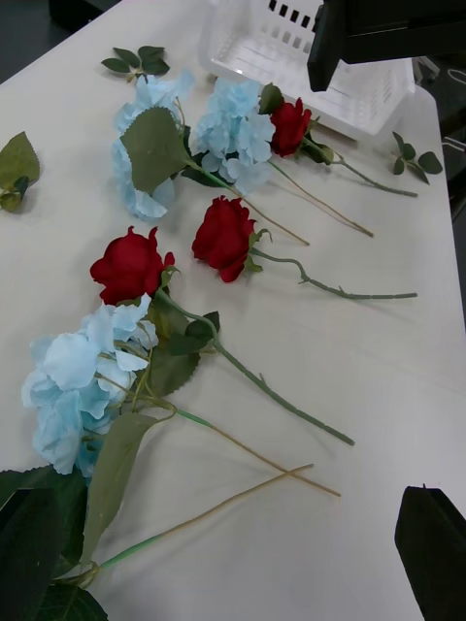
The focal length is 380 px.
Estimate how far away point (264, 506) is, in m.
0.335
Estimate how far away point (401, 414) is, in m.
0.429
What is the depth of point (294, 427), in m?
0.382
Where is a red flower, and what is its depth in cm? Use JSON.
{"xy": [131, 266], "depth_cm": 34.7}
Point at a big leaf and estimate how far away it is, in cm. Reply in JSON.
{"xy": [114, 467], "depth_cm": 26.2}
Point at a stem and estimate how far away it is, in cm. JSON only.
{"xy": [305, 277], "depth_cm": 48.5}
